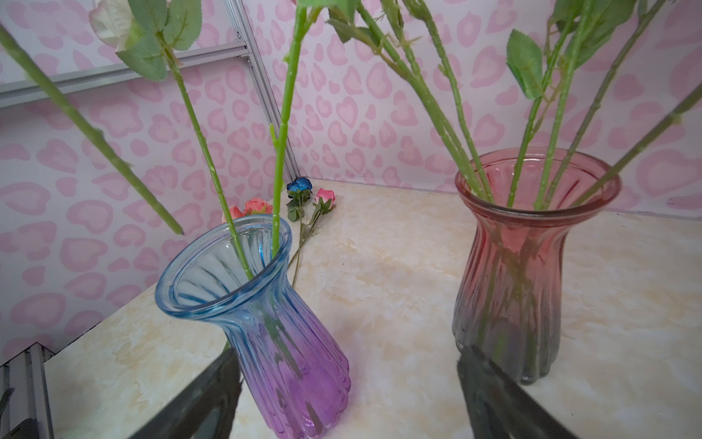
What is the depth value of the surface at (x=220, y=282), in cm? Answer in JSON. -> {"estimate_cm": 21.6}
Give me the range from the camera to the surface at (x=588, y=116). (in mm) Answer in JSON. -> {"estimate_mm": 178}
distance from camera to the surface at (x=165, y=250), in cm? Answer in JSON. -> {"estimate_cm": 66.0}
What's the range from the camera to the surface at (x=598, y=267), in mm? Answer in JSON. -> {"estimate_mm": 350}
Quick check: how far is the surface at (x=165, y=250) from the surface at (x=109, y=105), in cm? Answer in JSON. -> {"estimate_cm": 33.6}
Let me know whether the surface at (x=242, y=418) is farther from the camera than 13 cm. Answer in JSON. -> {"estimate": true}
